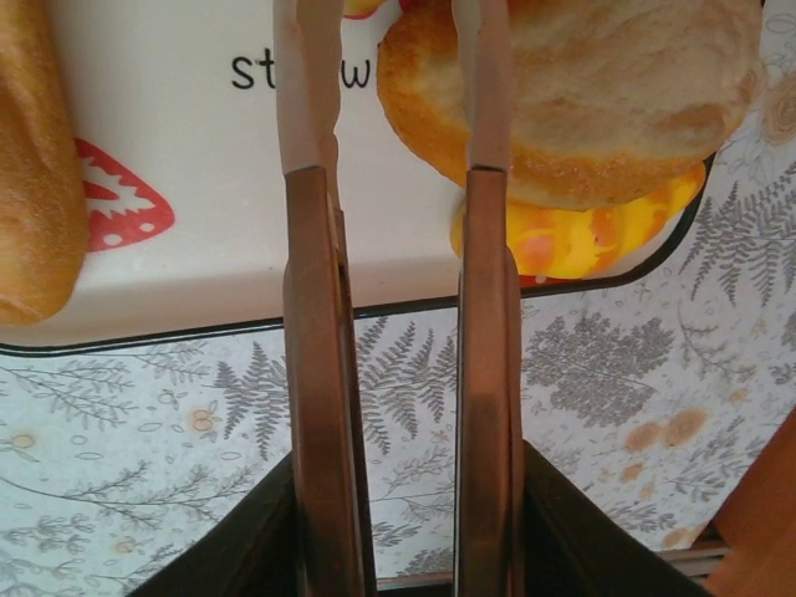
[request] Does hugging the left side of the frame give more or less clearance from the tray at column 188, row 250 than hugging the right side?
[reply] Less.
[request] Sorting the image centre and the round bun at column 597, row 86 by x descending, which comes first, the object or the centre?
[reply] The object.
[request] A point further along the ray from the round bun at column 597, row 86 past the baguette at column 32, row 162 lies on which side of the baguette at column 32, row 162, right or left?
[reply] Left.
